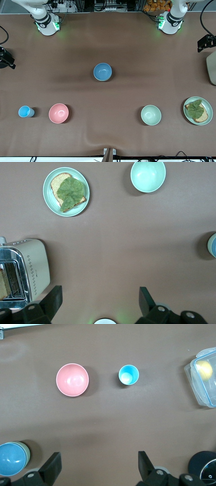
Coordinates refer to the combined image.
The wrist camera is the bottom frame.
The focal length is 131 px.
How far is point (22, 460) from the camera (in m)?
0.570
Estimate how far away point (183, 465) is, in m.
0.581
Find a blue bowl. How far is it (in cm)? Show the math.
Position in the image: (12, 459)
Opposite edges: (13, 443), (13, 474)
Apparent size = 474 - 443 = 31 px
Physical size ≈ 13.4 cm
Depth = focal length * physical size / apparent size = 131 * 13.4 / 31 = 56.6 cm
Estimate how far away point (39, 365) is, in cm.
58.2
